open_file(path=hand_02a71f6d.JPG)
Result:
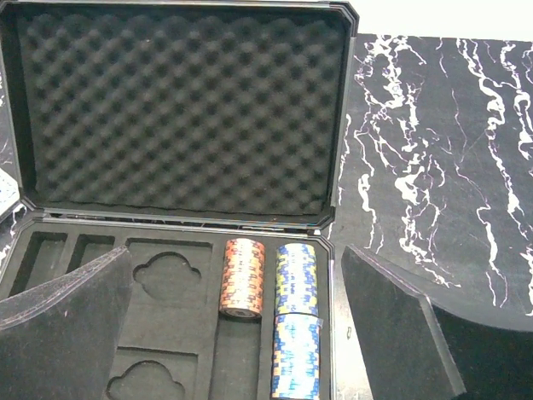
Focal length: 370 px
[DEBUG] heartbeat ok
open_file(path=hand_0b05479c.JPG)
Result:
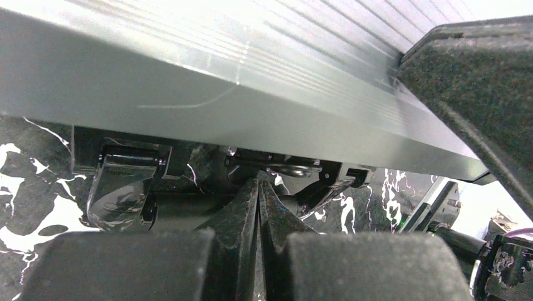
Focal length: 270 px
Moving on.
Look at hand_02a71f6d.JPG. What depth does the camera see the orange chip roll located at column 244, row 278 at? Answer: 33.9 cm or so.
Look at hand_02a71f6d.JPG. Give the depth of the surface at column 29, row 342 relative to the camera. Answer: The depth is 7.3 cm.
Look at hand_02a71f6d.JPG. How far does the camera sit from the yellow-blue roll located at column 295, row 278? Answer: That's 34.2 cm.
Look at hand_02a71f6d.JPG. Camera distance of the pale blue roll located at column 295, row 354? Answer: The pale blue roll located at column 295, row 354 sits about 30.8 cm away.
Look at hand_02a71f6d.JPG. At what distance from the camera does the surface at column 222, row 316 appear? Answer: Roughly 35.7 cm from the viewpoint.
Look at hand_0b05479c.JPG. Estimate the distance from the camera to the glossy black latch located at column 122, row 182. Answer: It's roughly 9.1 cm from the lens.
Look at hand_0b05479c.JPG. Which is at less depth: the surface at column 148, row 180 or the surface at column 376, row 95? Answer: The surface at column 376, row 95 is closer to the camera.
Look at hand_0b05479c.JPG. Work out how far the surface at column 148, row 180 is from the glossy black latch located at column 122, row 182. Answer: I get 0.8 cm.
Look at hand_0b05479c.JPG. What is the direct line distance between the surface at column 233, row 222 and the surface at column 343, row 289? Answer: Close to 6.0 cm.
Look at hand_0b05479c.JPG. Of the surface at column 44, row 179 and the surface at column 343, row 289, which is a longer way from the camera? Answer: The surface at column 44, row 179 is further.
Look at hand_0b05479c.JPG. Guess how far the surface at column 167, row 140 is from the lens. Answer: 8.8 cm.
